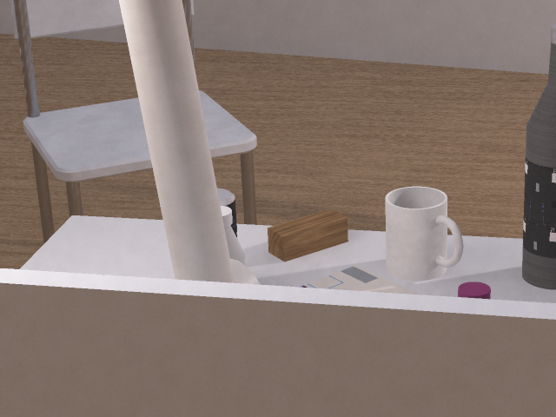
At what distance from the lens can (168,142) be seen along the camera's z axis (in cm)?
113.6

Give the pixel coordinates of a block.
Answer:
(307,234)

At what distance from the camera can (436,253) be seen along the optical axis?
1.50 m

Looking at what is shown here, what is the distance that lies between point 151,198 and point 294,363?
2941mm

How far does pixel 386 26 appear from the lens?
4810mm

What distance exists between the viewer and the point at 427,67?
4.77 m

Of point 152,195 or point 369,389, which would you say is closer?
point 369,389

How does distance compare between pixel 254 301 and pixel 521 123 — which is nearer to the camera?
pixel 254 301

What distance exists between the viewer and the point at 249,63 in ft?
16.16

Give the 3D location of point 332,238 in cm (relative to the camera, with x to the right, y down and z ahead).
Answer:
(6.8, 3.8, 160.7)

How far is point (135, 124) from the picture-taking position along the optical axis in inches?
111.87

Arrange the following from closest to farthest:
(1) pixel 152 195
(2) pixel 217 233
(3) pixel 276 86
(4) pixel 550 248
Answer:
(2) pixel 217 233 < (4) pixel 550 248 < (1) pixel 152 195 < (3) pixel 276 86

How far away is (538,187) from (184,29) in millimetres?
506

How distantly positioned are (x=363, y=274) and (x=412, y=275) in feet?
0.20

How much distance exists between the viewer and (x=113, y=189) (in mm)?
3750

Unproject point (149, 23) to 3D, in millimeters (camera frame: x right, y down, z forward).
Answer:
(-111, -160, 1103)

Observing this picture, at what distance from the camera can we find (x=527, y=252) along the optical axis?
1479 millimetres

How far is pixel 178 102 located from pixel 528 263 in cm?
54.3
